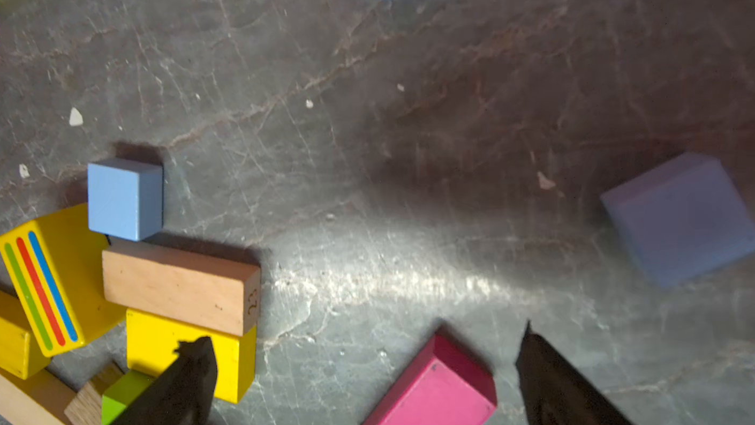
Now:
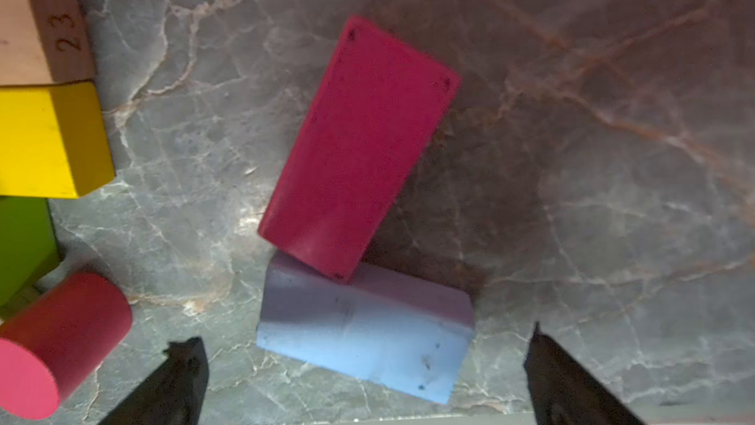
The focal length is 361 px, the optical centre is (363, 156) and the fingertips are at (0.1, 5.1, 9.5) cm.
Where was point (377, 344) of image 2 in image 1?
out of view
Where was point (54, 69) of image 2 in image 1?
[245, 328]
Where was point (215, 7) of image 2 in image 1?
[345, 302]
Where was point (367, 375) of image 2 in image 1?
out of view
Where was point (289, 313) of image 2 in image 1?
out of view
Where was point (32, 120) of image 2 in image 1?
[224, 353]
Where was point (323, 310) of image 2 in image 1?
out of view
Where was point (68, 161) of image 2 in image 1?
[238, 381]
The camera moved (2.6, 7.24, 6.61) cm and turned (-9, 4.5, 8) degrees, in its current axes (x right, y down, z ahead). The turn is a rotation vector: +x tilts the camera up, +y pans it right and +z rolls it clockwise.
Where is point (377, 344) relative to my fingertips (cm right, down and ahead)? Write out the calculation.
Same point in image 1: out of view, so can't triangulate
Estimated depth ≈ 10.6 cm
Right of the camera ≈ 0.4 cm
Down from the camera ≈ 5.2 cm
From the fingertips = (right, down, depth) - fingertips = (0.4, 5.2, 10.6) - (0.1, 5.1, 9.5) = (0.3, 0.1, 1.1) cm
Between the fingers? maybe
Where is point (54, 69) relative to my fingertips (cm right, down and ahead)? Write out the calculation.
Same point in image 1: (245, 328)
Lens distortion: small, but non-square pixels can throw off triangulation
Estimated depth ≈ 9.4 cm
Right of the camera ≈ -8.1 cm
Down from the camera ≈ -2.1 cm
From the fingertips = (right, down, depth) - fingertips = (-8.1, -2.1, 9.4) - (0.1, 5.1, 9.5) = (-8.2, -7.2, -0.1) cm
Between the fingers? no
